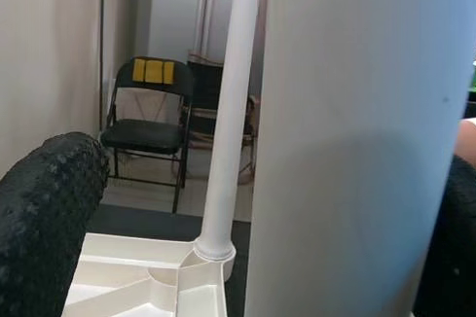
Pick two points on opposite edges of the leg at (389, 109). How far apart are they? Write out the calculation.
Actual size ≈ 3.2 cm
Edges: (262, 100), (461, 115)
Apparent size = √((461 - 262)² + (115 - 100)²) = 200 px
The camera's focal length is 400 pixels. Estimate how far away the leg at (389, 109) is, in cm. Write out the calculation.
Distance from the camera = focal length · actual size / apparent size = 400 · 3.2 / 200 = 6.4 cm
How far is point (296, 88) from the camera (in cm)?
6.5
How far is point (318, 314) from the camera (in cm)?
7.0
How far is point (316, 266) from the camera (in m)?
0.068
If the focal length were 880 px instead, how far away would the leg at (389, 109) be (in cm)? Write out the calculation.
Distance from the camera = focal length · actual size / apparent size = 880 · 3.2 / 200 = 14.1 cm
